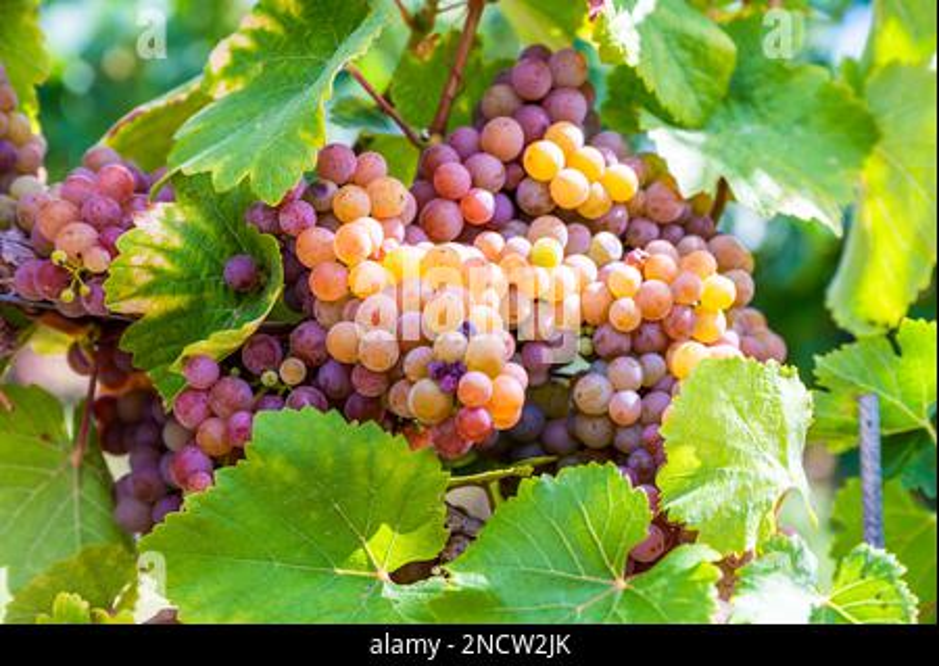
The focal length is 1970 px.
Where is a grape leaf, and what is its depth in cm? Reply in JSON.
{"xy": [305, 527], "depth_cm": 75.5}
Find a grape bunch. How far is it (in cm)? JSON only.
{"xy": [78, 230], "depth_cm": 81.2}
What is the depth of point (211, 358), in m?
0.795
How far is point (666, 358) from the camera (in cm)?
82.5
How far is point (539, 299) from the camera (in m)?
0.808
